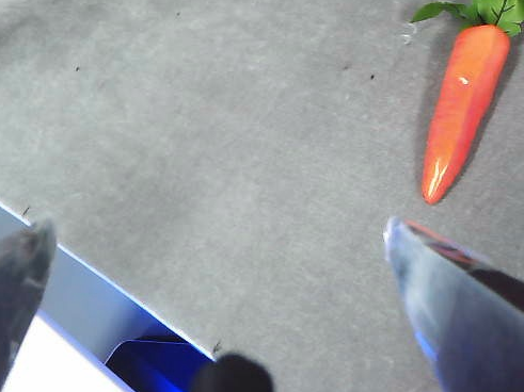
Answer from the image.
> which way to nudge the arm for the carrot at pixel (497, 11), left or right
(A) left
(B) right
(B)
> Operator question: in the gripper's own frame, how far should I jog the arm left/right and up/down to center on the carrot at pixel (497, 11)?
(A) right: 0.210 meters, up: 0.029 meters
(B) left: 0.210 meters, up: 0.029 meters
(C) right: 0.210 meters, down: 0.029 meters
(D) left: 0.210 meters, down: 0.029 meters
(A)
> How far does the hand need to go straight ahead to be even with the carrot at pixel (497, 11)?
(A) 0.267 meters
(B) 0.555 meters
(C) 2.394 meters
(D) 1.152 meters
(A)
